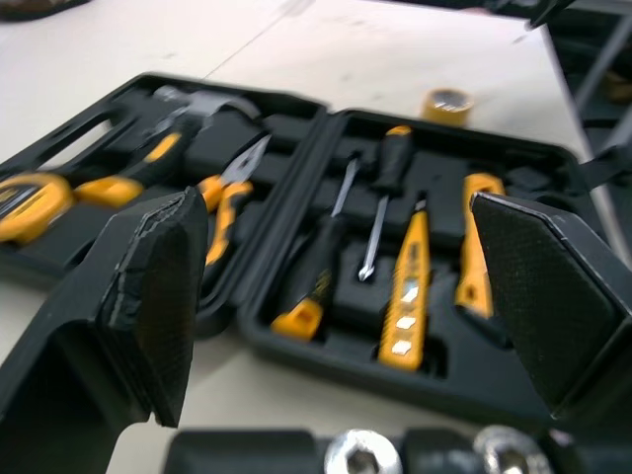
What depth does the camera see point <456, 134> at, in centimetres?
29.2 centimetres
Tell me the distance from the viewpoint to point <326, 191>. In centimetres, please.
25.8 centimetres
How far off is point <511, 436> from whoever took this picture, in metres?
0.056 metres
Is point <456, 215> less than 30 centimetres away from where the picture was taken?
Yes
